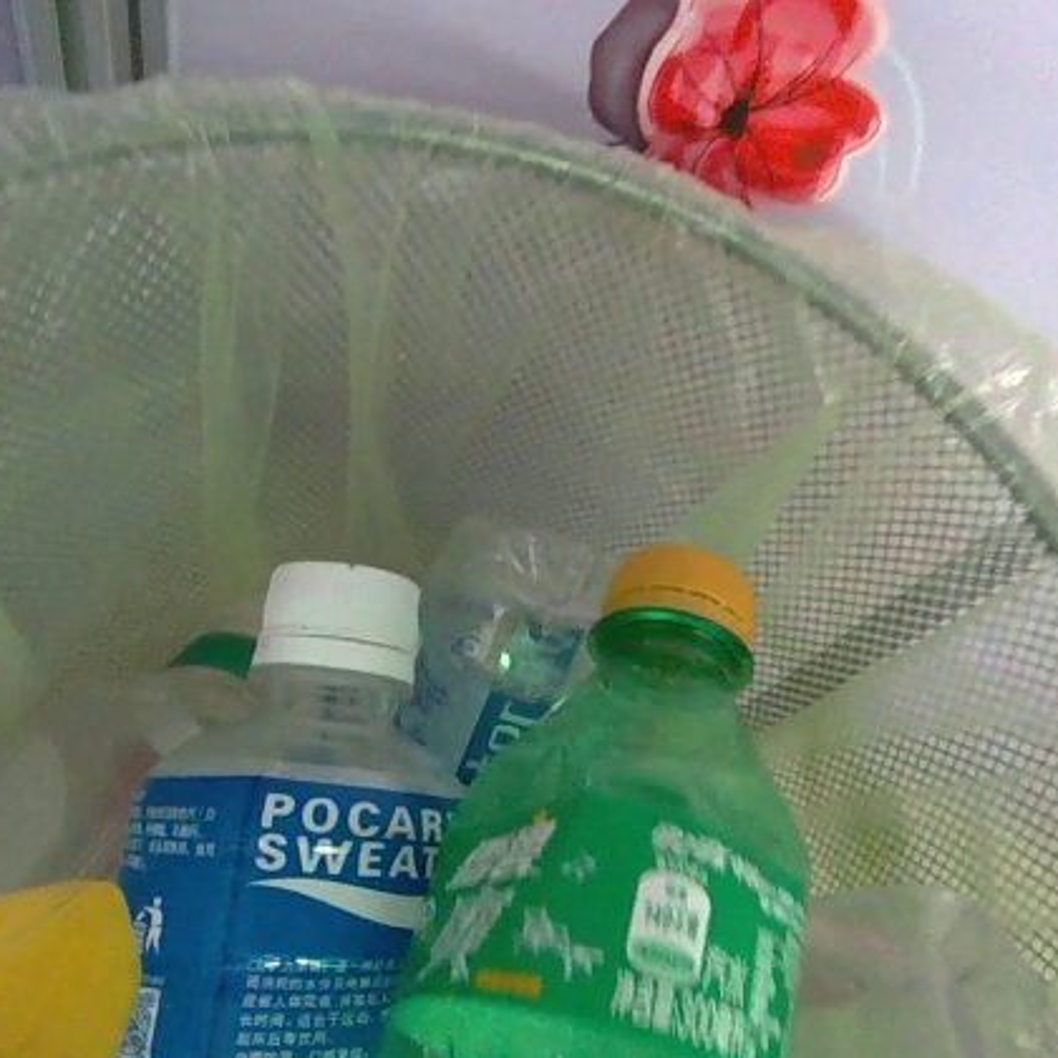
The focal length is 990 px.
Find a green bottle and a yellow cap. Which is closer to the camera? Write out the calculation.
Green bottle: at (593, 1016), depth ≈ 13.0 cm
Yellow cap: at (688, 578), depth ≈ 18.2 cm
Depths: 13.0 < 18.2
Closer to the camera: green bottle
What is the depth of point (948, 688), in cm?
22.6
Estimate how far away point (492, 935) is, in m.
0.139
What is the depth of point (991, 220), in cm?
31.1
